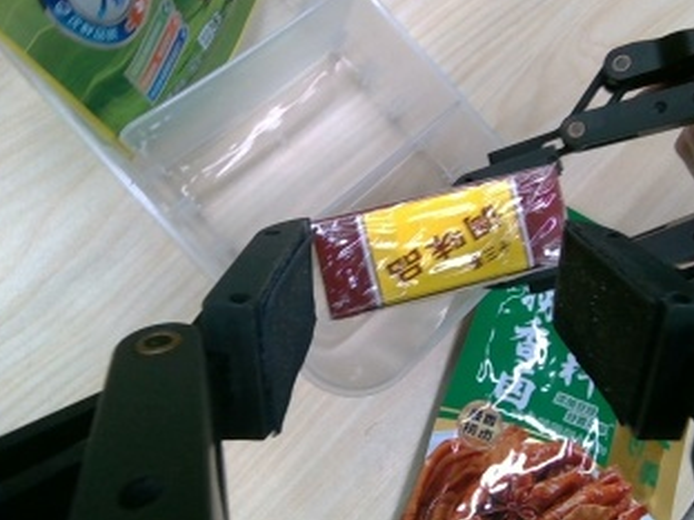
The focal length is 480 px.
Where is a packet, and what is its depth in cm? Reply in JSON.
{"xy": [423, 247], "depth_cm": 14.7}
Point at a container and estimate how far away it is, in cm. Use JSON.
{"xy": [328, 127], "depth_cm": 27.3}
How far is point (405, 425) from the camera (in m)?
0.260
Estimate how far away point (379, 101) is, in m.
0.282
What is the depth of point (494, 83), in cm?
30.5
